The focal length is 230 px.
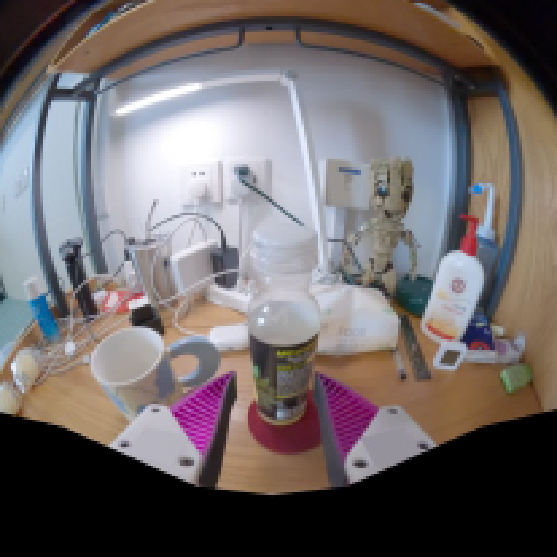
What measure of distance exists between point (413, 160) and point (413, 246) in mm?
221

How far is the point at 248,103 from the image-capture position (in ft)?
1.146

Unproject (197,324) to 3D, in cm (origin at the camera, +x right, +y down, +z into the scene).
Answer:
(-12.8, 7.2, 35.4)

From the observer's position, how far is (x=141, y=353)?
0.218 m

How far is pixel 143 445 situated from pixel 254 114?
477mm

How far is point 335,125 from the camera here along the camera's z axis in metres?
0.369

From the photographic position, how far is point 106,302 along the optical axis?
0.392 m

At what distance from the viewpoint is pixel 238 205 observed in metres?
0.442

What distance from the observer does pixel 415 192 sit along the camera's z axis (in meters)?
0.419

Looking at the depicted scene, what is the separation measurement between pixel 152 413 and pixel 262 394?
0.329 ft

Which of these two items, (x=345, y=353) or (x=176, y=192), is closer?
(x=345, y=353)

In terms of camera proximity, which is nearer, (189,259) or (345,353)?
(345,353)

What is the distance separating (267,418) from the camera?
7.62 inches

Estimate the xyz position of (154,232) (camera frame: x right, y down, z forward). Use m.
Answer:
(-0.272, -0.102, 0.462)

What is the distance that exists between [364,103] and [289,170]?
0.221m

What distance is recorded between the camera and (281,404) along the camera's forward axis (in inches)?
6.62

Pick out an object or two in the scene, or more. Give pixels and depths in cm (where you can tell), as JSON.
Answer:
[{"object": "wooden table", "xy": [106, 426], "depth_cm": 16.7}, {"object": "crumpled clear bag", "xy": [367, 318]}, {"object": "red cap", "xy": [469, 238], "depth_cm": 24.2}, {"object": "clear plastic water bottle", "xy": [283, 337]}, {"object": "small blue bottle", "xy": [44, 310]}, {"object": "white mug", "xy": [138, 372]}]

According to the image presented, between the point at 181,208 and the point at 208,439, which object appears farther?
the point at 181,208
